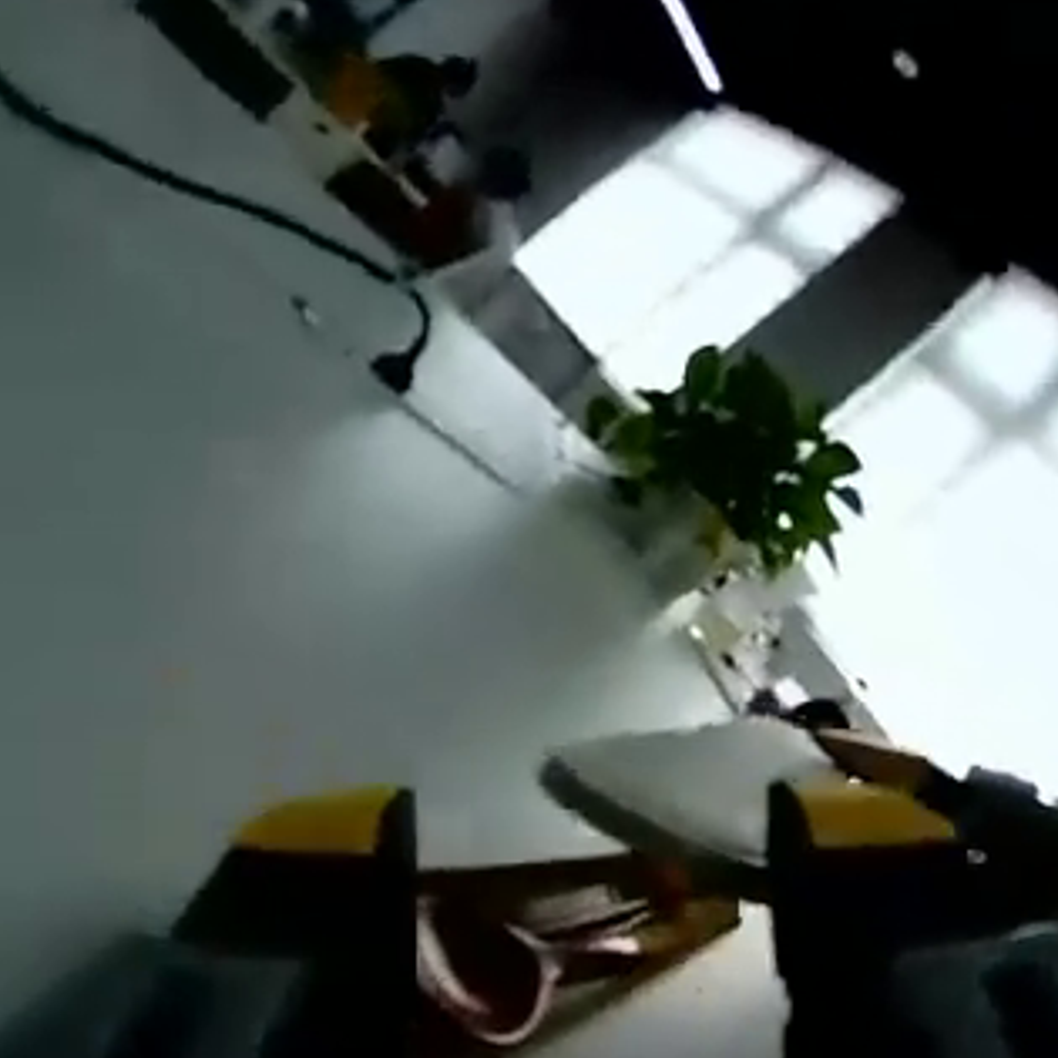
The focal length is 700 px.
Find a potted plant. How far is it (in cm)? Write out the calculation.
Pixel: (737, 455)
Opposite edges: (668, 521), (807, 403)
Apparent size = sqrt((807 - 668)^2 + (521 - 403)^2) = 182 px
Real size ≈ 28.4 cm
Distance = focal length * real size / apparent size = 700 * 28.4 / 182 = 109.2 cm
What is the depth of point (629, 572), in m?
0.863
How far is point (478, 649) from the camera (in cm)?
32.2
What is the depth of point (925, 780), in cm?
22.7
